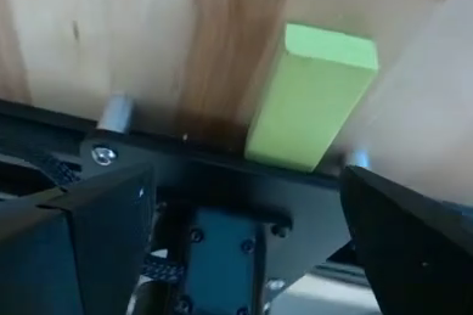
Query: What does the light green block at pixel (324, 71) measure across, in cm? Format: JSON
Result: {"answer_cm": 3.1}
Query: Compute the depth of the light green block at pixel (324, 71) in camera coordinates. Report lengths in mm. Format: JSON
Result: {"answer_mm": 131}
